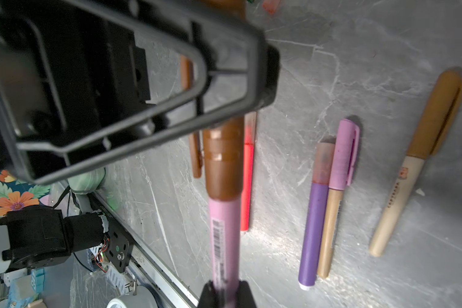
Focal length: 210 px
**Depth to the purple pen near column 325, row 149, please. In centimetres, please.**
Close to 18.7 centimetres.

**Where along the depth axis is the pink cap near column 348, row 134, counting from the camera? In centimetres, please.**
The pink cap near column 348, row 134 sits about 17.7 centimetres away.

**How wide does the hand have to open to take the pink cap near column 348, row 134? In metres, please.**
About 0.019 metres, judging by the image.

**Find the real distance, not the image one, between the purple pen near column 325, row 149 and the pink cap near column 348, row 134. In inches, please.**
The distance is about 0.8 inches.

